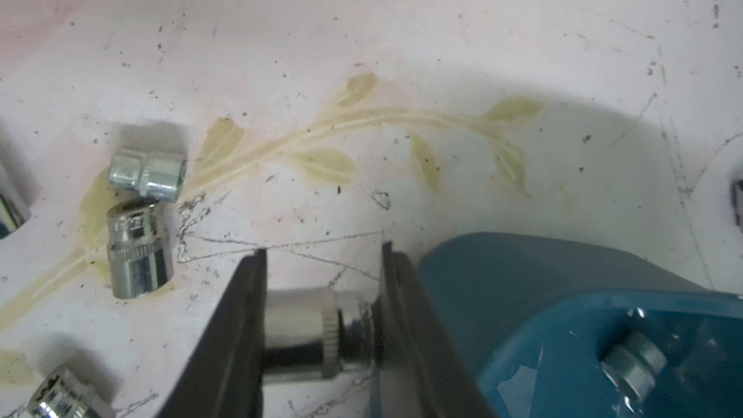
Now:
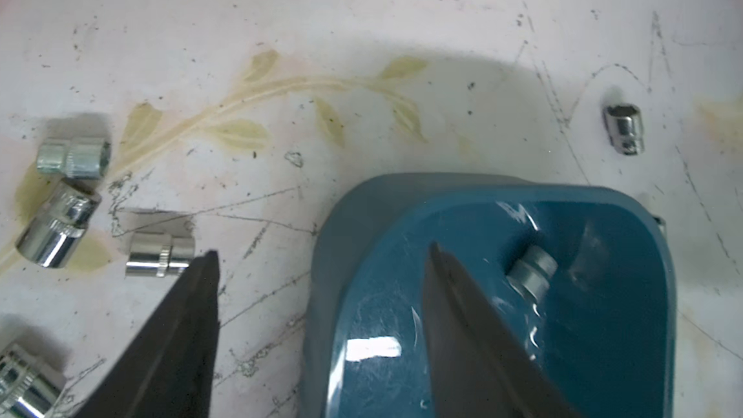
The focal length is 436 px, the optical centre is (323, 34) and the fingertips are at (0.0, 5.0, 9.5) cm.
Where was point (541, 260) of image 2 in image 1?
[647, 352]
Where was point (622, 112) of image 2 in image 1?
out of view
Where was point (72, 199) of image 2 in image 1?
[142, 219]
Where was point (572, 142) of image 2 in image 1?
[692, 216]
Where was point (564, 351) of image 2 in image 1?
out of view
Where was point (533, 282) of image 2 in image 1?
[636, 376]
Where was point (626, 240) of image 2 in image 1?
out of view
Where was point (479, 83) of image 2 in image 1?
[596, 137]
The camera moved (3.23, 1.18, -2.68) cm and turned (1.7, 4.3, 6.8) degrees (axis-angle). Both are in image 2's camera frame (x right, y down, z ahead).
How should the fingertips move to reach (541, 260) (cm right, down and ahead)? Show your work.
In image 1: (647, 352)
Lens distortion: small
With the camera's turn undone = (647, 352) rotated by (-1.7, -4.3, -6.8) degrees = (639, 317)
Parallax in x = 639 − 541 = 98 px
Pixels from centre = 639 − 323 = 316 px
Depth = (focal length × move right − pixels from centre × move ahead) / parallax = (436 × 3.23 − 316 × (-2.68)) / 98 = (1408.28 − (-846.88)) / 98 = 2255.16 / 98 = 23.0 cm
Right of the camera ≈ 11.5 cm
Down from the camera ≈ 11.2 cm
Offset = (right, down, depth) − fingertips = (11.5, 11.2, 23.0) − (0.0, 5.0, 9.5) = (11.5, 6.2, 13.5) cm
If I closed now, would that point be between the fingertips? no
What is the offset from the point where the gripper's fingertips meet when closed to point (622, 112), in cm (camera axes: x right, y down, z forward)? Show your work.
In image 1: out of view, so can't triangulate
Depth by eye ≈ 26.3 cm
Right of the camera ≈ 18.1 cm
Down from the camera ≈ 4.4 cm
Offset = (right, down, depth) − fingertips = (18.1, 4.4, 26.3) − (0.0, 5.0, 9.5) = (18.1, -0.6, 16.8) cm
If I closed now, would that point be between the fingertips? no
